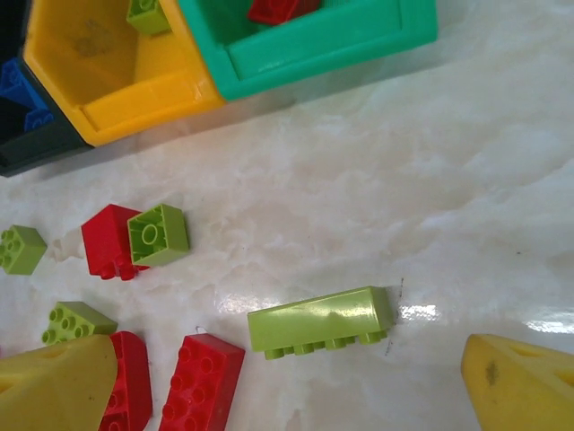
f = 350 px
> After mirroring the image left-to-right, would the long lime brick near (321, 321) sit to the right or left of the red block near (106, 241)?
Left
> Suppose the lime cube near (158, 233) gets flicked horizontally so it leaves the picture as soon as possible. Does it go right or left?
Left
> Sorting the image centre and the red block near (106, 241) by x ascending, which comes first, the centre or the object?
The object
